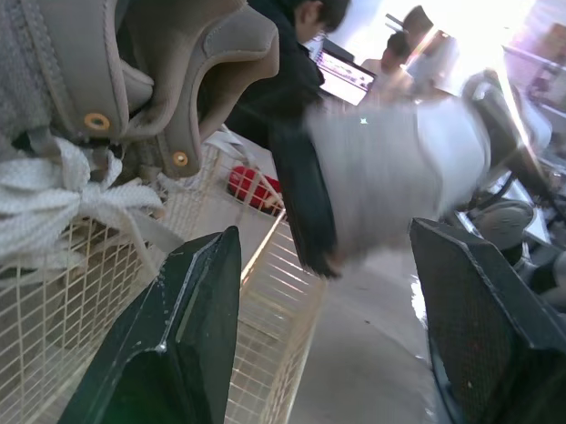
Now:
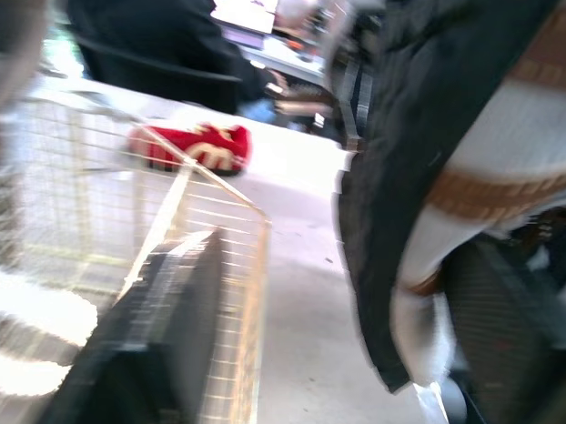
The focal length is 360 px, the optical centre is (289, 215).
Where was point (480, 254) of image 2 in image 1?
on the gripper
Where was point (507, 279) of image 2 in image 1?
on the gripper
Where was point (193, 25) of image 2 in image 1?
[301, 95]
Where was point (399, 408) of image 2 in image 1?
out of view
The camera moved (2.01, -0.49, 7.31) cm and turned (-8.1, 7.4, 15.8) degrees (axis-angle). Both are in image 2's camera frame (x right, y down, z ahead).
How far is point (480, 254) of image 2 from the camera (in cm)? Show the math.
Match in image 1: it moves with the camera, so can't triangulate
Estimated depth ≈ 7.2 cm
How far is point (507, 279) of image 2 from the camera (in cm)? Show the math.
Match in image 1: it moves with the camera, so can't triangulate
Estimated depth ≈ 6.5 cm
